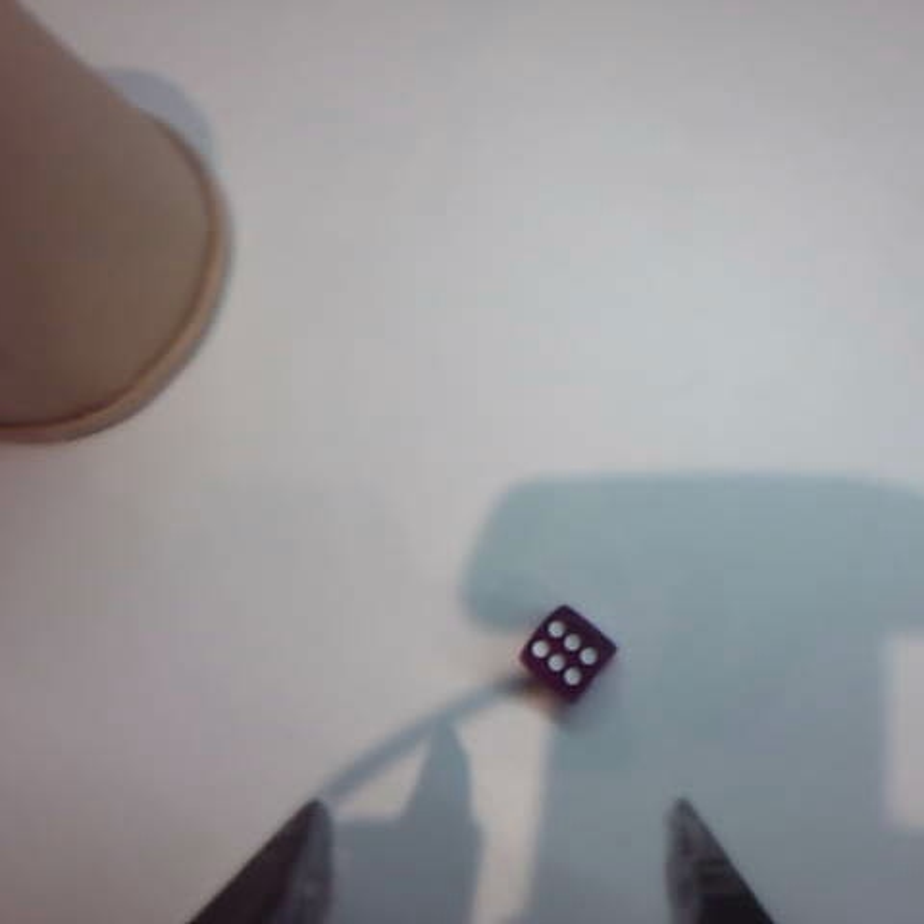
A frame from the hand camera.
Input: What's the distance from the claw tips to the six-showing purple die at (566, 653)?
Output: 1.7 in
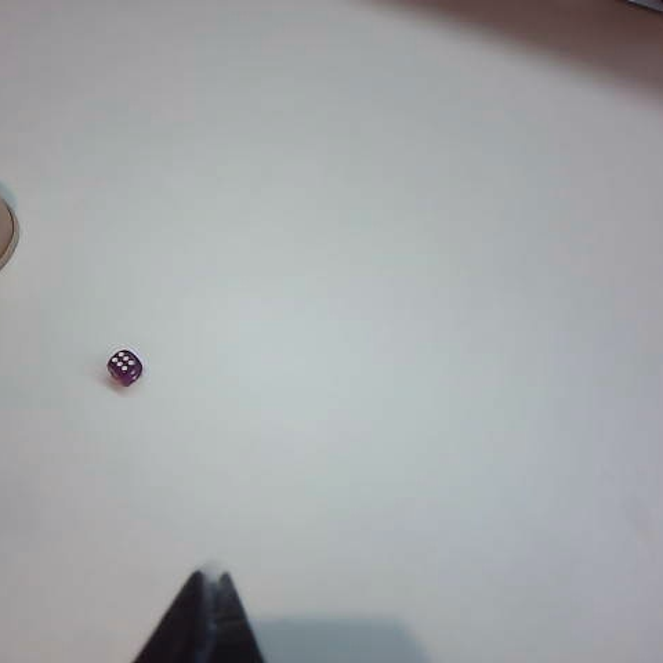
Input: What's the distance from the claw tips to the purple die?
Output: 8.0 in
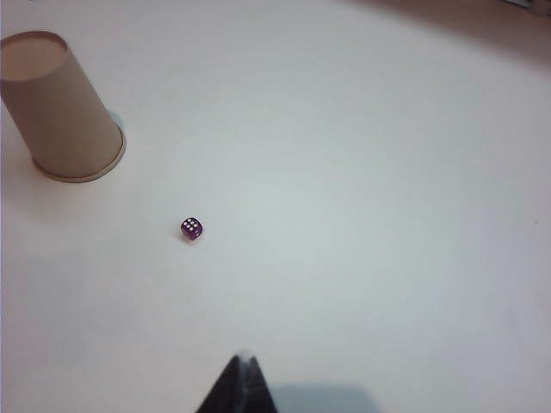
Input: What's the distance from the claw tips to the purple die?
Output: 8.0 in
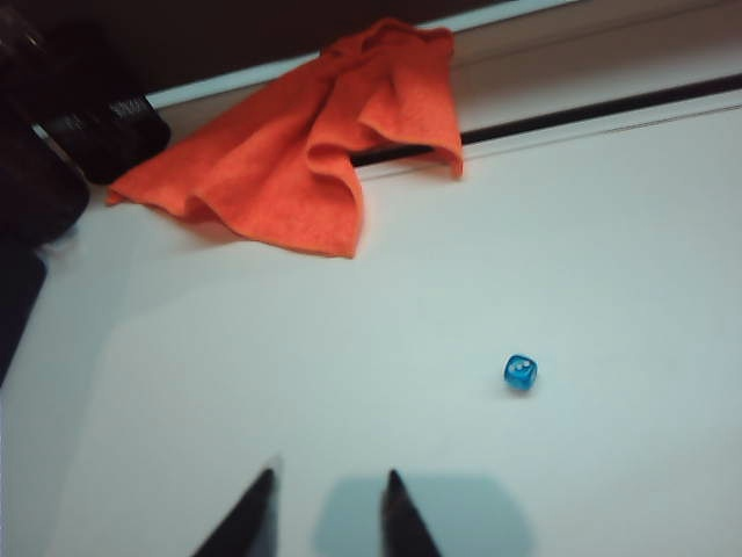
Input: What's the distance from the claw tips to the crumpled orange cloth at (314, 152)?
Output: 11.3 in
